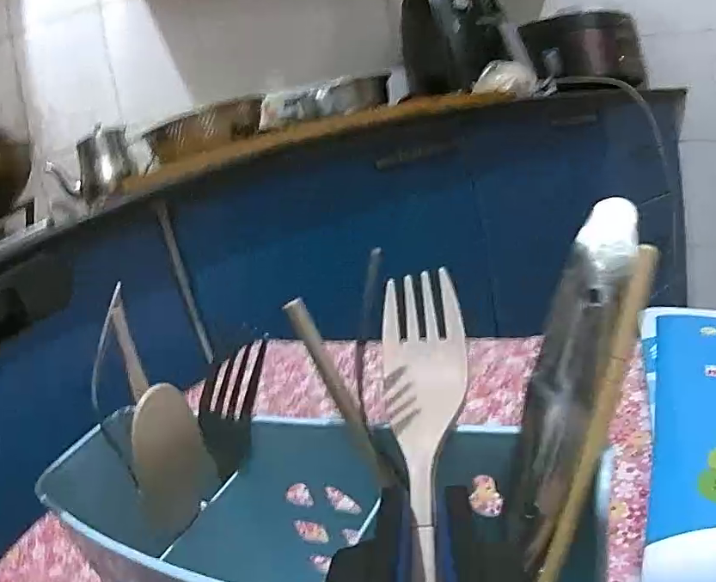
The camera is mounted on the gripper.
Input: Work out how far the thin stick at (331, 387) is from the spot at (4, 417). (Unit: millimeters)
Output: Close to 551 millimeters.
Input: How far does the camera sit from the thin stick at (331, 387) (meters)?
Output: Around 0.142 meters.
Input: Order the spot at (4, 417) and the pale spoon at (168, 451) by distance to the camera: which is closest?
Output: The pale spoon at (168, 451) is closer.
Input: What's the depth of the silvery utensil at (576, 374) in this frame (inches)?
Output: Approximately 4.4 inches.
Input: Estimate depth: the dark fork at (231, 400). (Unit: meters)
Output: 0.171 meters, roughly.
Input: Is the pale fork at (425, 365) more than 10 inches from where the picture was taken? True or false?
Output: false
